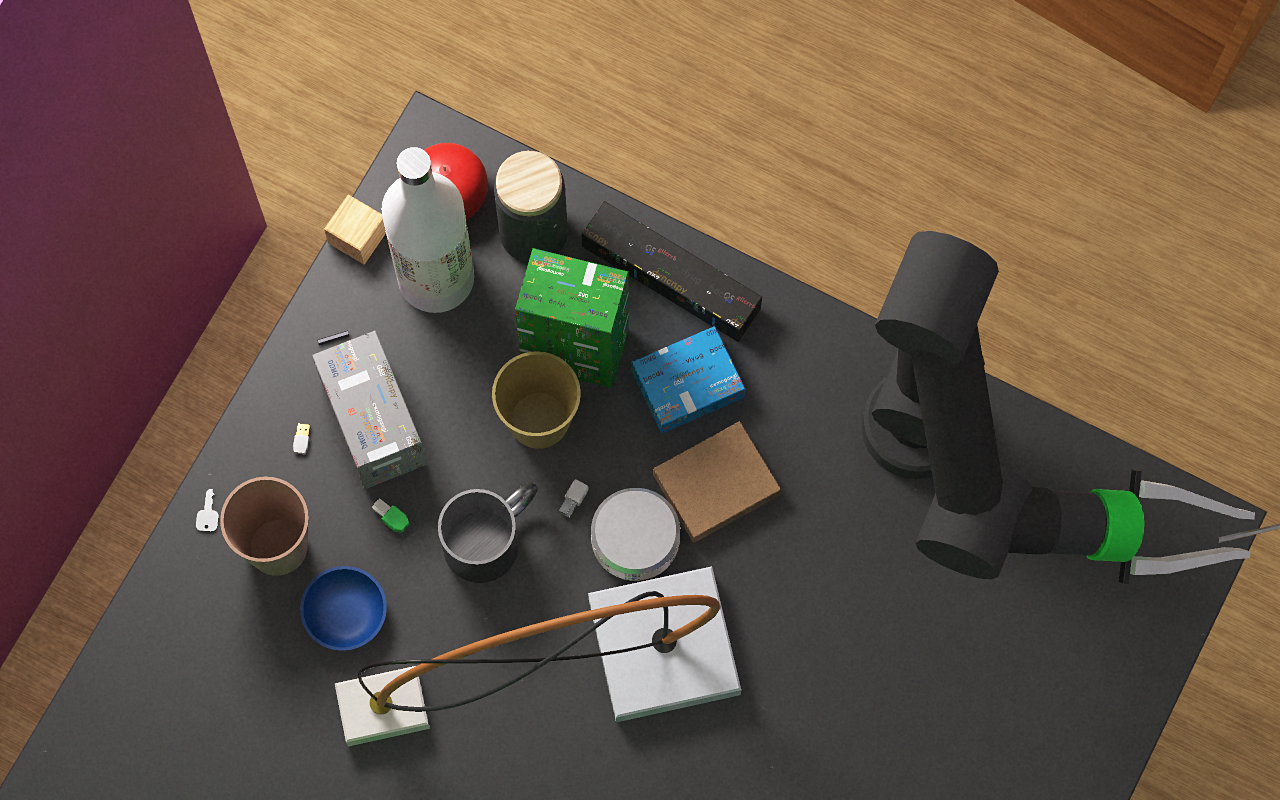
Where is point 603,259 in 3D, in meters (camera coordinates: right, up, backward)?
(-0.036, 0.139, -2.795)

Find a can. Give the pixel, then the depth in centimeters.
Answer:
(635,534), 267.9 centimeters

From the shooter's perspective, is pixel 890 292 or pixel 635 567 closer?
pixel 890 292

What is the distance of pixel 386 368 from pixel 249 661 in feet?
1.006

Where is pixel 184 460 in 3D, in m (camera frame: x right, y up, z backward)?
(-0.571, -0.076, -3.542)

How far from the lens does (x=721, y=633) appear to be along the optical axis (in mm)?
2659

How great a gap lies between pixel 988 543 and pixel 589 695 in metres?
0.425

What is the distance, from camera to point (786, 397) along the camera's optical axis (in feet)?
9.043

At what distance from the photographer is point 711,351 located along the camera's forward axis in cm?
273.9

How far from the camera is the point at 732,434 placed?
272.3 cm

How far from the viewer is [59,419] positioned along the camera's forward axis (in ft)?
10.605

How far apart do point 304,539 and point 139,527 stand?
3.101 ft

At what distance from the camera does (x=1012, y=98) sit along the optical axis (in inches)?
145.27

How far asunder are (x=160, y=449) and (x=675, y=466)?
104.8 centimetres

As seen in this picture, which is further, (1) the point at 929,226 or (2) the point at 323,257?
(1) the point at 929,226

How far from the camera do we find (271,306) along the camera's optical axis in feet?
11.819

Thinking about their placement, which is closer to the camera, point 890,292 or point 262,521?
point 890,292

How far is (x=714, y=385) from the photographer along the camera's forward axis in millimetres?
2729
